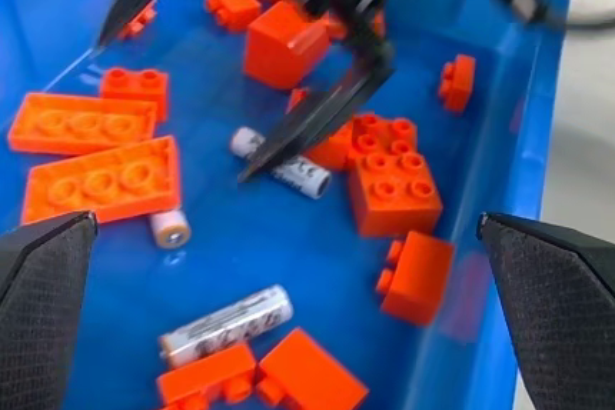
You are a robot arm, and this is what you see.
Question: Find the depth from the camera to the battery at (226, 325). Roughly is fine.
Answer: 184 mm

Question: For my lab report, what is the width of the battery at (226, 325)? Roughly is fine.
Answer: 12 mm

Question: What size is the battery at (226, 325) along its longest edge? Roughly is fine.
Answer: 46 mm

